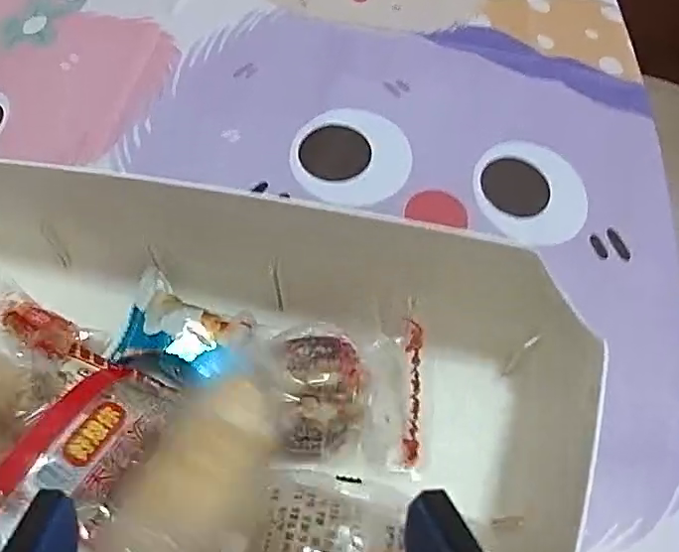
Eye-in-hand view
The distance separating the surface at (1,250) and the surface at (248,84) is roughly 7 inches.
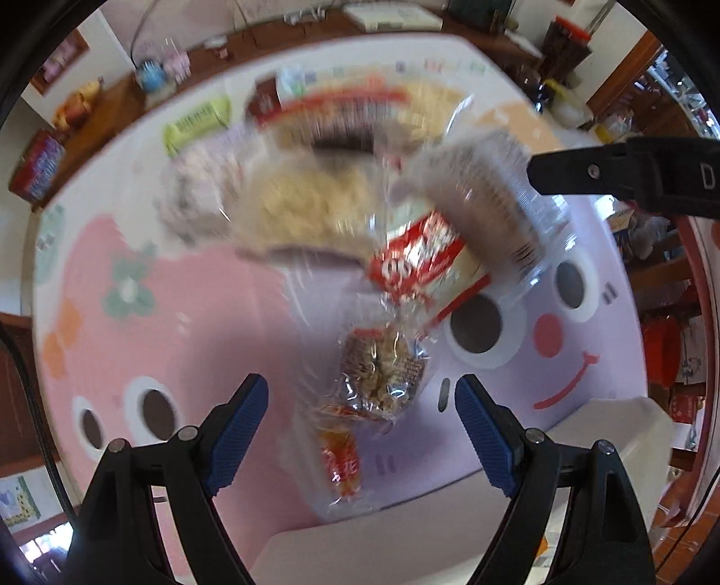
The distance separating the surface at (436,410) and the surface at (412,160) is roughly 6 inches.
